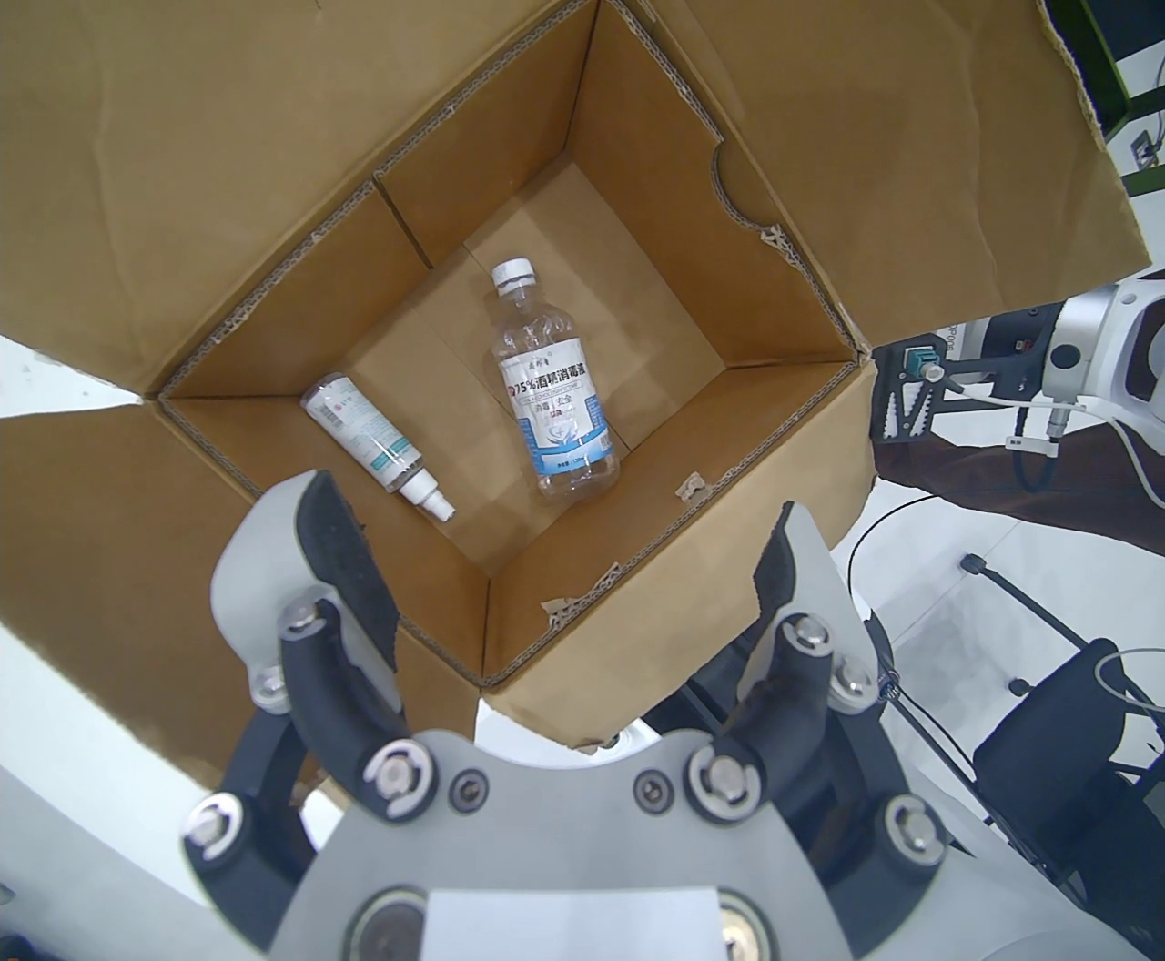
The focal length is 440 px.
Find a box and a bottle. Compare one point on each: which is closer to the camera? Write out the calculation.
Box: at (248, 201), depth ≈ 17.3 cm
Bottle: at (543, 365), depth ≈ 30.7 cm
Comparison: 17.3 < 30.7
Answer: box
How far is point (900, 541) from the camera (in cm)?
122.0
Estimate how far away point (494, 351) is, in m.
0.33
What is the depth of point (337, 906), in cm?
4.8
